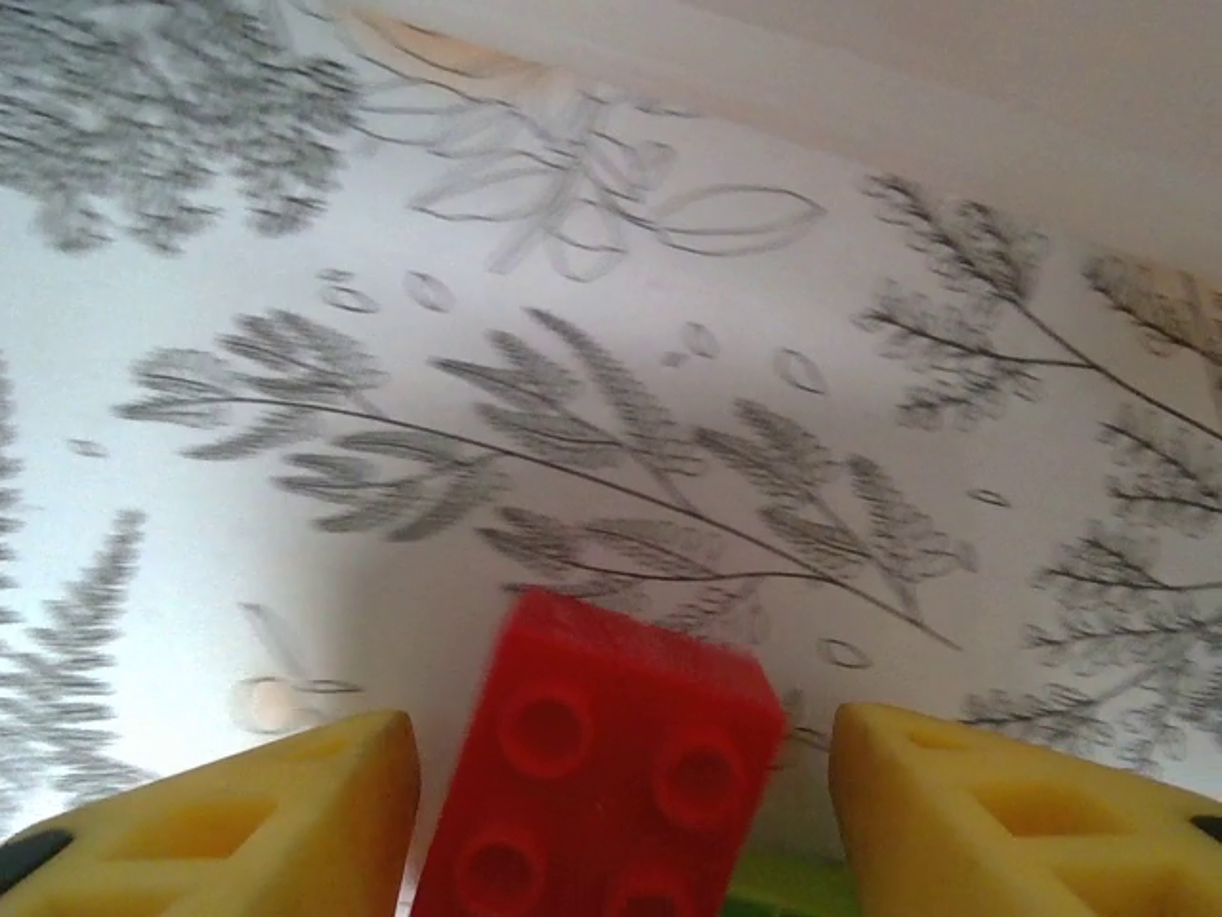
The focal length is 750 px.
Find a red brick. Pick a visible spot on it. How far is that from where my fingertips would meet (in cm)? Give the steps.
Where the fingertips would meet: pixel (626, 742), depth ≈ 9.3 cm
Red brick: pixel (602, 767), depth ≈ 7.5 cm
Ahead = object depth - fingertip depth = 7.5 - 9.3 = -1.8 cm
Right of the fingertips ≈ -0.3 cm
Down from the fingertips ≈ -0.4 cm
Total distance = sqrt(ahead^2 + right^2 + down^2) = sqrt((-1.8)^2 + (-0.3)^2 + (-0.4)^2) = 1.9 cm
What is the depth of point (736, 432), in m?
0.10
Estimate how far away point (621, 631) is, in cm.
8.7
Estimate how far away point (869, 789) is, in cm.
8.2
